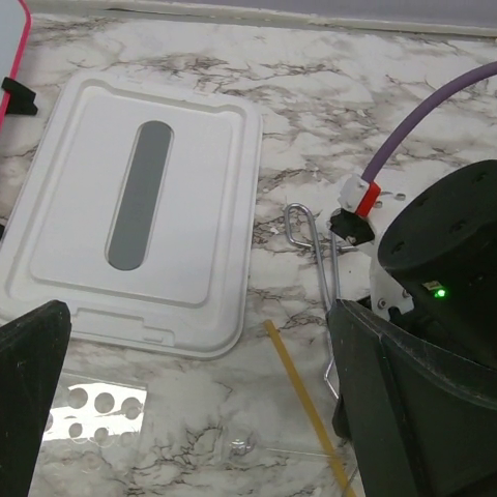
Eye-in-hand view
### how wide would u say the white lid at (147,152) is
Give it in cm.
21.2 centimetres

### how far away is the white lid at (147,152) from the camera in this shot
Give it in cm.
44.2 centimetres

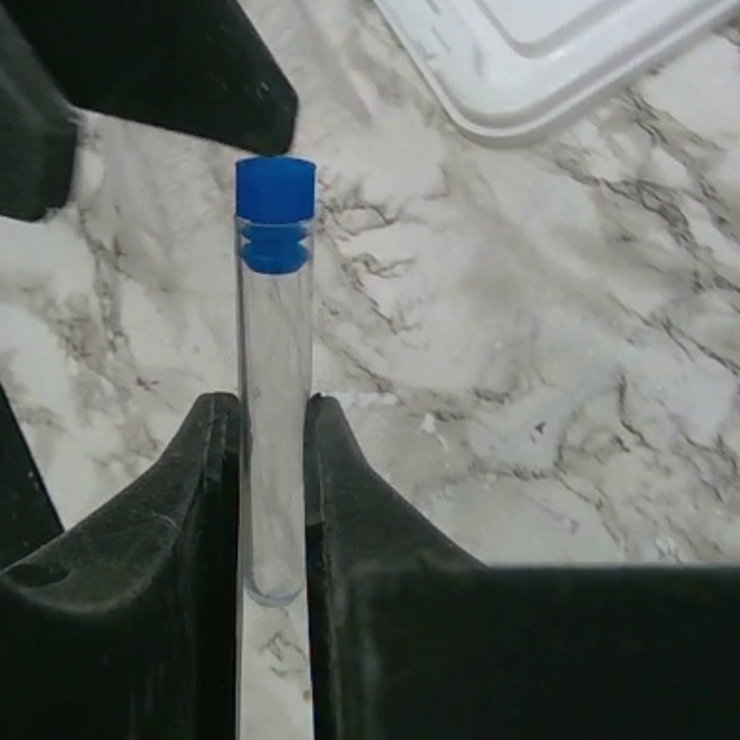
### how wide would u say the blue cap at (271,177) is
Give it in cm.
1.2 centimetres

### how far away is the blue cap at (271,177) from the camera in this shot
Give it in cm.
12.5 centimetres

